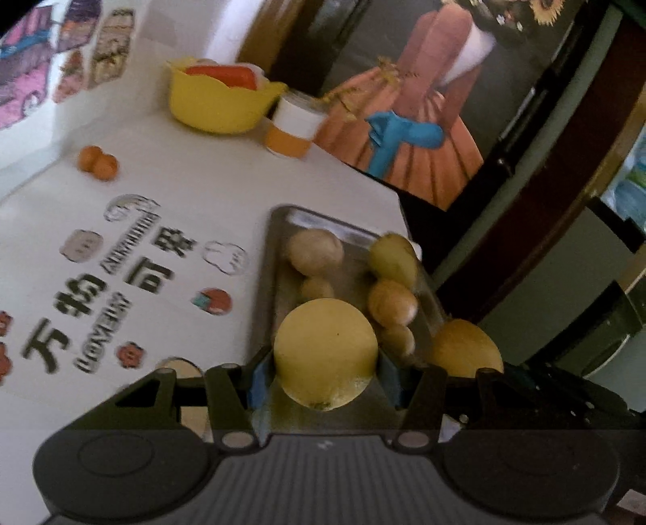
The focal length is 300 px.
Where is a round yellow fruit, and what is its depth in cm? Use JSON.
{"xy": [326, 343], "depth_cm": 13.1}
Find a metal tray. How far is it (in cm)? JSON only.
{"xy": [371, 410], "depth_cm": 21.0}
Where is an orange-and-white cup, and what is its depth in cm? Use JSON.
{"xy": [299, 115], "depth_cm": 41.8}
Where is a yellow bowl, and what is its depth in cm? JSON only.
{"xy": [202, 103], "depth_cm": 35.5}
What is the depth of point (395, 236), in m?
0.312
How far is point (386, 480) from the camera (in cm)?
4.6
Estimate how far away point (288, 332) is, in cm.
13.5
